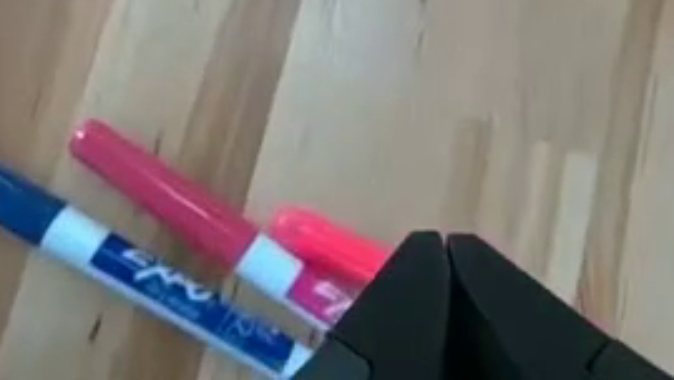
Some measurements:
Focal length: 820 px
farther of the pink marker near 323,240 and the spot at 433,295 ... pink marker near 323,240
